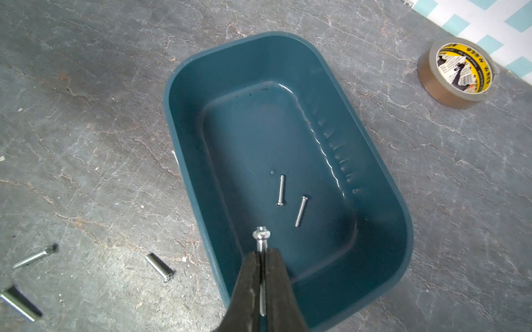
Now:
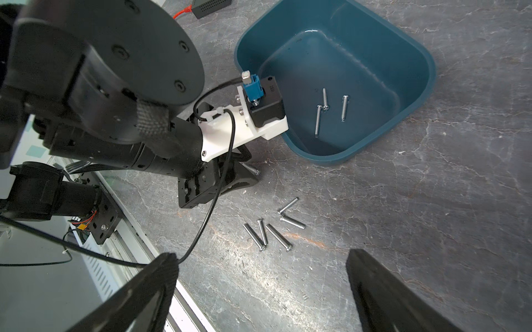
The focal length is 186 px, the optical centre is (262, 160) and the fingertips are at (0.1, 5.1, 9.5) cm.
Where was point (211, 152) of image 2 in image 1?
out of view
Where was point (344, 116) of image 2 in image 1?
[298, 224]
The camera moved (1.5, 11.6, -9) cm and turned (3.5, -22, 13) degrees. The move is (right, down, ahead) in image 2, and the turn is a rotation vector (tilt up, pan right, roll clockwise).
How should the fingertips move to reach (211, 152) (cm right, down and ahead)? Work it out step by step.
Match in image 1: out of view, so can't triangulate
Depth by eye ~ 18.9 cm
Right of the camera = (x - centre x) * depth / focal length = (211 - 262) * 18.9 / 186 = -5.2 cm
Down from the camera = (y - centre y) * depth / focal length = (152 - 160) * 18.9 / 186 = -0.8 cm
Offset = (right, down, depth) - fingertips = (-5.2, -0.8, 18.9) - (0.1, 5.1, 9.5) = (-5.3, -5.9, 9.4) cm
Would the fingertips close on that exact spot? no
